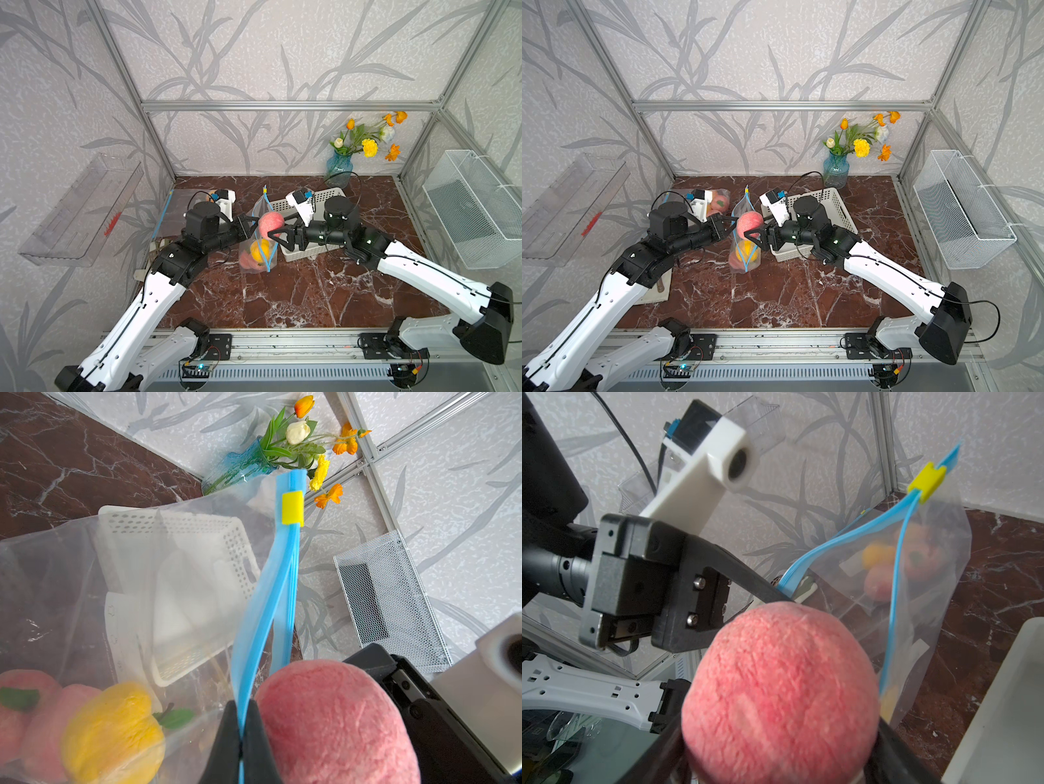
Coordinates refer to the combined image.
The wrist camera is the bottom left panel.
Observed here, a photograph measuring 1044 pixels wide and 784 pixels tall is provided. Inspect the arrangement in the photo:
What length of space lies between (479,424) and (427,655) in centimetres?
59.8

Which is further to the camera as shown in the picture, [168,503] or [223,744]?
[168,503]

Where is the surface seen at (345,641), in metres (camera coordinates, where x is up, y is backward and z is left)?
(-0.172, -0.792, -0.289)

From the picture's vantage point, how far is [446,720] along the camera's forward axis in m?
0.14

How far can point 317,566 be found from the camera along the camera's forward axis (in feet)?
2.85

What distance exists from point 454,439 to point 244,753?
0.92 metres

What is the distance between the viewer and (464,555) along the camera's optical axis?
641 millimetres

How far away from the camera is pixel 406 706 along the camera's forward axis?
161 mm

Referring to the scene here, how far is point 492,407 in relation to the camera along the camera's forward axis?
629mm

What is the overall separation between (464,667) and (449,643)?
2.070ft

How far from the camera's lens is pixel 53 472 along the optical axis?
0.32 meters

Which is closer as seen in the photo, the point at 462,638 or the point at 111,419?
the point at 111,419

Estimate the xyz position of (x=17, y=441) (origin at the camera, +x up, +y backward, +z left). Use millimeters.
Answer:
(207, -296, 367)

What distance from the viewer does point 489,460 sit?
626 mm

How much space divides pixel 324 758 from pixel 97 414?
638 millimetres

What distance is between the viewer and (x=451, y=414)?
2.178 feet

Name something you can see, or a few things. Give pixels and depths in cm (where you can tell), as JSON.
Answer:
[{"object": "zipper strip", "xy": [272, 601], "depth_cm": 9.2}, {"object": "yellow fruit", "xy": [113, 730]}]

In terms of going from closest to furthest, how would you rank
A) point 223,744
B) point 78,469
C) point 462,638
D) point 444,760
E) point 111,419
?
point 223,744 < point 444,760 < point 78,469 < point 111,419 < point 462,638
